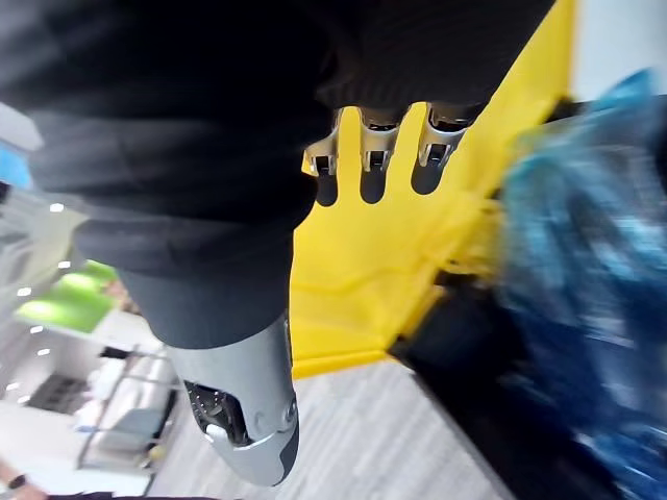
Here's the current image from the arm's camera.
Find the distance between the spot at pixel (440, 150) and the spot at pixel (270, 140).
A: 5 centimetres
B: 21 centimetres
C: 13 centimetres
D: 8 centimetres
C

Find the distance between the spot at pixel (131, 291) and the spot at pixel (232, 369).
A: 3 centimetres
B: 4 centimetres
A

Find the distance between the spot at pixel (660, 345) and the spot at pixel (273, 275).
A: 24 centimetres
B: 5 centimetres
C: 11 centimetres
A

How far does the spot at pixel (266, 402) lie from the point of view of this shot?
A: 8 centimetres
B: 16 centimetres
A

